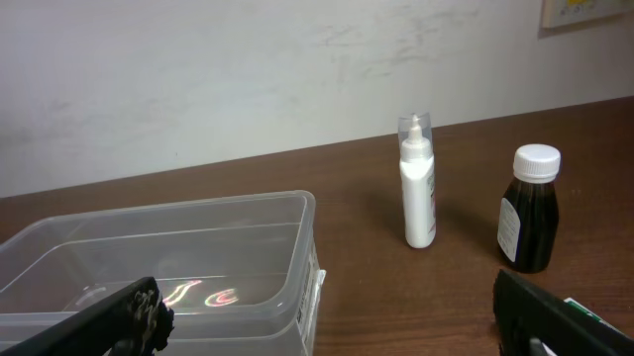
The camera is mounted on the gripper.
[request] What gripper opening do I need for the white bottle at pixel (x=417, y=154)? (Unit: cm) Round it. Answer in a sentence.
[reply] The breadth of the white bottle at pixel (x=417, y=154) is about 3 centimetres.
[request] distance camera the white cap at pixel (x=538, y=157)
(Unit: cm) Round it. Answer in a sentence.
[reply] The photo places the white cap at pixel (x=538, y=157) at a depth of 24 centimetres.
